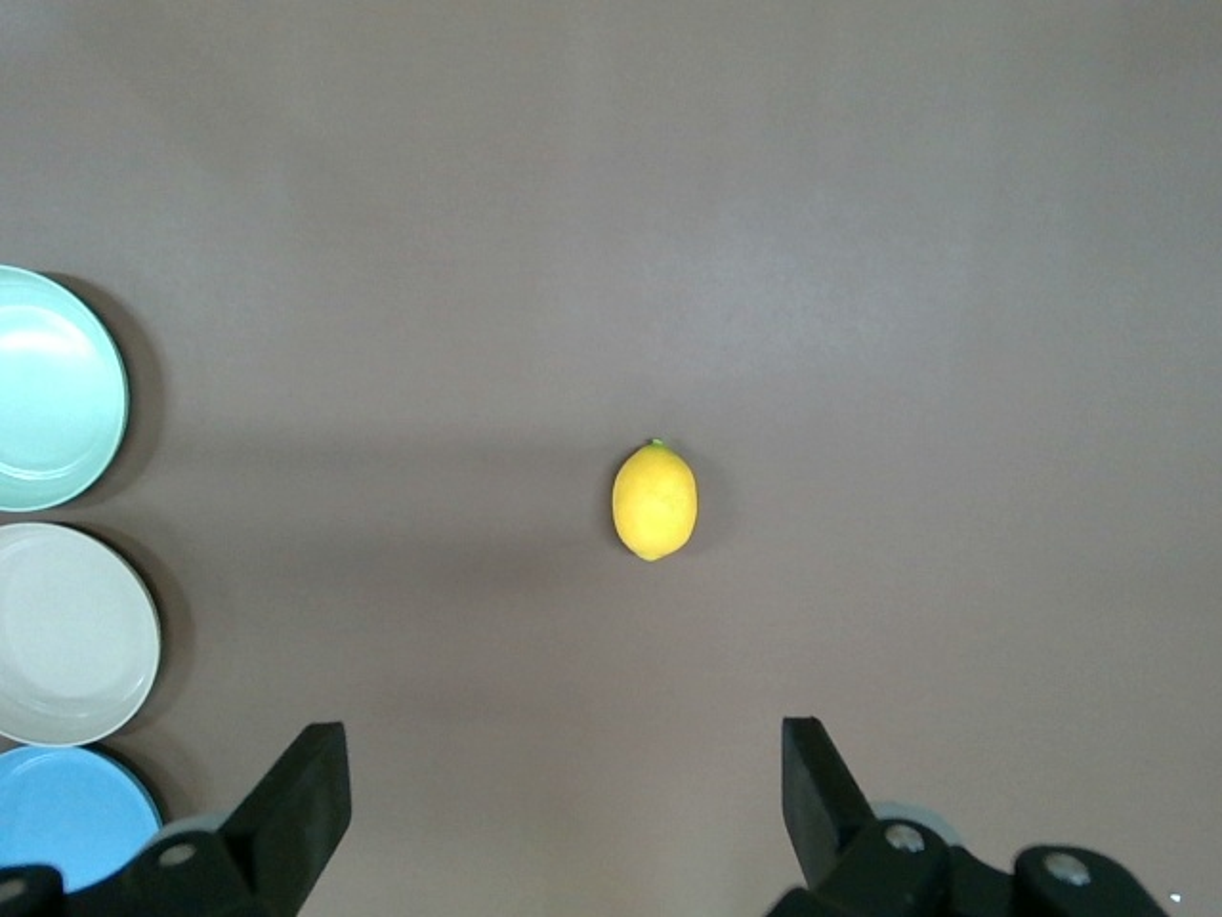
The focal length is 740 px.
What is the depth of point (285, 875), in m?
0.12
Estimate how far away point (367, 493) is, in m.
0.61
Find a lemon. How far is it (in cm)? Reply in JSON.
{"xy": [655, 482], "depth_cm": 55.7}
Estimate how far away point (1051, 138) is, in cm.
54.9
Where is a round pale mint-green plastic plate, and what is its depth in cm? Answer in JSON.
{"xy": [62, 363], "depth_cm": 58.6}
